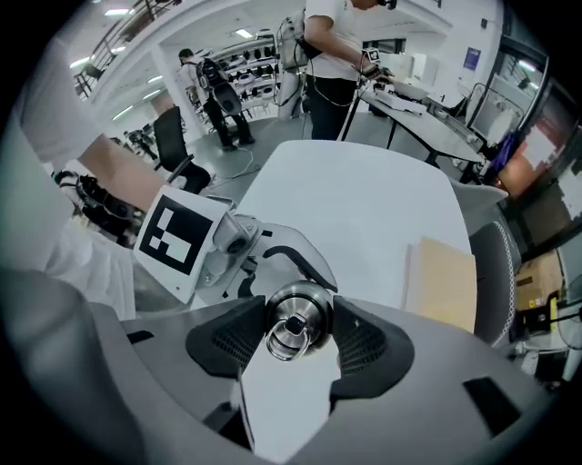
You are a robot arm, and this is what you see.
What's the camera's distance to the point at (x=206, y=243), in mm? 98 mm
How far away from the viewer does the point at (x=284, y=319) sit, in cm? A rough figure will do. 9 cm
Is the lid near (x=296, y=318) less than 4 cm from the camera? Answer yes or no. no
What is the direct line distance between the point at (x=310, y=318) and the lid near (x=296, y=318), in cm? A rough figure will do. 1 cm
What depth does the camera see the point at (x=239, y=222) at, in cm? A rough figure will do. 13 cm
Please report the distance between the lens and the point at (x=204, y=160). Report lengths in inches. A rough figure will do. 81 in
